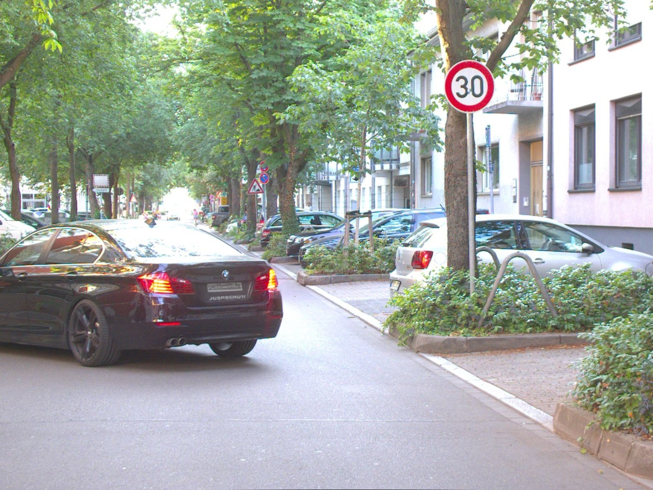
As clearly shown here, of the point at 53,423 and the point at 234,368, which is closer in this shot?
the point at 53,423

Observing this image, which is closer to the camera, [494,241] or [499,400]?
[499,400]

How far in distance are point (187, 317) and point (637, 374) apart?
207 inches

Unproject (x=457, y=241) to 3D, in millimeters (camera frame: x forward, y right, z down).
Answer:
(18589, 1745, -42)

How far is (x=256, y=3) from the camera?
39.5 m

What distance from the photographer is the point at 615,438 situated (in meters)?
8.59

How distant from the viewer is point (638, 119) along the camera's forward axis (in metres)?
30.0

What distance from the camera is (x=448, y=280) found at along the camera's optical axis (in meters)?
16.3

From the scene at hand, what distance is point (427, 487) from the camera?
7.75 metres

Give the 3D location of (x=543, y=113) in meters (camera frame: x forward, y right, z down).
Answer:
(37.42, 5.81, -3.50)

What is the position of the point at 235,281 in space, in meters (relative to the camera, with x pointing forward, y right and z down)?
(13.32, -0.87, 0.35)

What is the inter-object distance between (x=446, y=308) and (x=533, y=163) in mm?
23286

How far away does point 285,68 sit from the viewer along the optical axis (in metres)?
40.2

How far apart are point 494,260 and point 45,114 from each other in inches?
1122

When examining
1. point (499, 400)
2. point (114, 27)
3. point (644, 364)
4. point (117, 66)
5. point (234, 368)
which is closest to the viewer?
point (644, 364)

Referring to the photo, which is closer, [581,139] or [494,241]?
[494,241]

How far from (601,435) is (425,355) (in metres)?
6.48

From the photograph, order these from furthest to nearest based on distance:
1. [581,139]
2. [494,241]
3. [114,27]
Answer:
[114,27] → [581,139] → [494,241]

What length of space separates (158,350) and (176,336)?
281 millimetres

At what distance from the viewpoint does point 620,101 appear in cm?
3021

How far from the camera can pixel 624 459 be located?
8392 millimetres

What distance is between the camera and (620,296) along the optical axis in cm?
1590

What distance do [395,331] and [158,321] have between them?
5.24 metres
